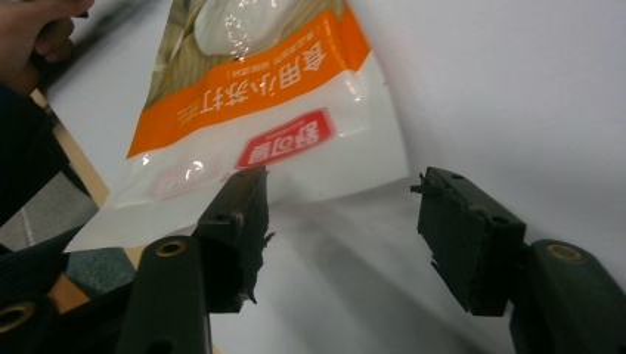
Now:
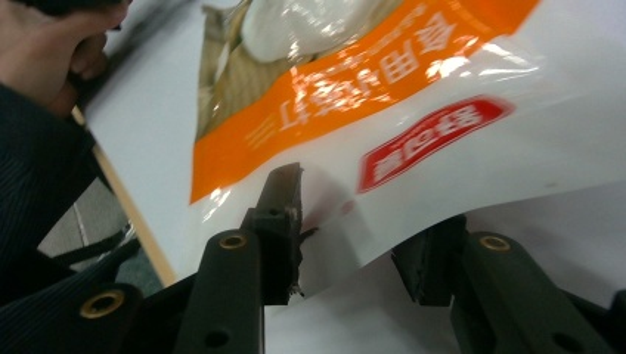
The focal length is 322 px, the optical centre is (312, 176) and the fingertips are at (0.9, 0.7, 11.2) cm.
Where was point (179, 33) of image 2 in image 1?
[145, 24]
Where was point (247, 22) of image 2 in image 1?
[200, 16]
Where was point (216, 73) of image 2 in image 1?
[171, 53]
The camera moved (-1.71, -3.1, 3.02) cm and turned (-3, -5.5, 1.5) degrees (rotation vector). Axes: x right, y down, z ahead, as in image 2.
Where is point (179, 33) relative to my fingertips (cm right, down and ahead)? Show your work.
In image 1: (145, 24)
Lens distortion: small
Without the rotation = (145, 24) rotated by (3, 5.5, -1.5) degrees = (175, 14)
Shift in y = 14 − 33 = -19 px
Pixels from centre = 14 − 176 = -162 px
Depth = (focal length × move down − pixels from centre × move ahead) ÷ shift = (322 × (-3.1) − (-162) × 3.02) ÷ (-19) = (-998.2 − (-489.24)) ÷ (-19) = -508.96 ÷ (-19) = 26.8 cm
Right of the camera ≈ -11.2 cm
Down from the camera ≈ -12.1 cm
From the fingertips = (right, down, depth) − fingertips = (-11.2, -12.1, 26.8) − (0.9, 0.7, 11.2) = (-12.1, -12.8, 15.6) cm
Is that point where the fingertips would close? no
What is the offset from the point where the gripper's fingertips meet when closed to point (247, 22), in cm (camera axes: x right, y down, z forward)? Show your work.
In image 1: (200, 16)
Lens distortion: small, but the shift is too small to rely on once the turn is undone
Depth by eye ≈ 20.4 cm
Right of the camera = (x − centre x) × depth ÷ focal length = (247 − 312) × 20.4 ÷ 322 = -4.1 cm
Down from the camera = (y − centre y) × depth ÷ focal length = (22 − 176) × 20.4 ÷ 322 = -9.8 cm
From the fingertips = (right, down, depth) − fingertips = (-4.1, -9.8, 20.4) − (0.9, 0.7, 11.2) = (-5.0, -10.5, 9.2) cm
Is that point where the fingertips would close? no
